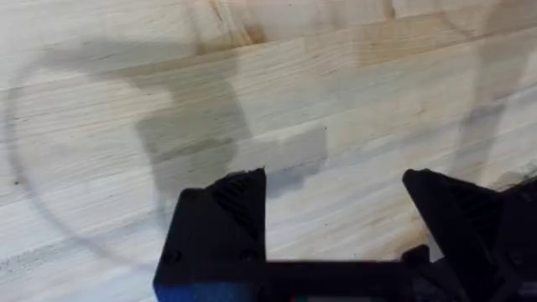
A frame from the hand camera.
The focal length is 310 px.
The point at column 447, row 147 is 0.0 inches above the table.
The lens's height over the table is 12.2 inches.
